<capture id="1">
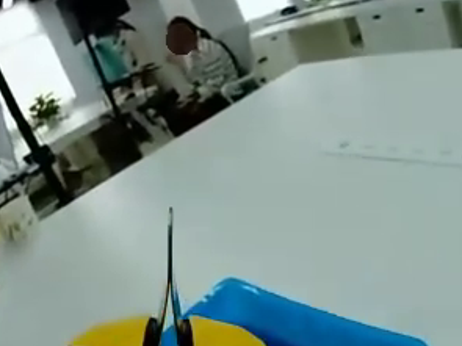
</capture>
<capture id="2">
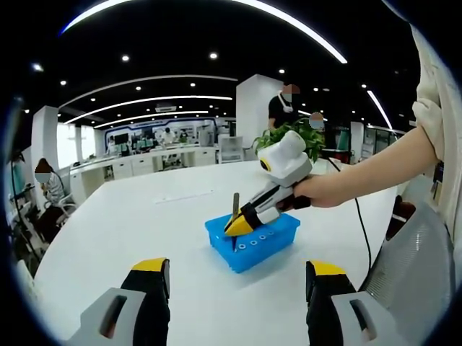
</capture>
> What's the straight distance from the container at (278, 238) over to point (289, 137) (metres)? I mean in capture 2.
around 0.18 metres
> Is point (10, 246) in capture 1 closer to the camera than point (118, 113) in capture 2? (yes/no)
yes
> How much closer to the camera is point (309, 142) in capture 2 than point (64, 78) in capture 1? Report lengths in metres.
3.13 metres
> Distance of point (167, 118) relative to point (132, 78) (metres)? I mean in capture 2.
around 2.42 metres
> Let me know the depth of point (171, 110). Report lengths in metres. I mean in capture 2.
around 4.46 metres
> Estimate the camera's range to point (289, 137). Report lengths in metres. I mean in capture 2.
around 0.21 metres
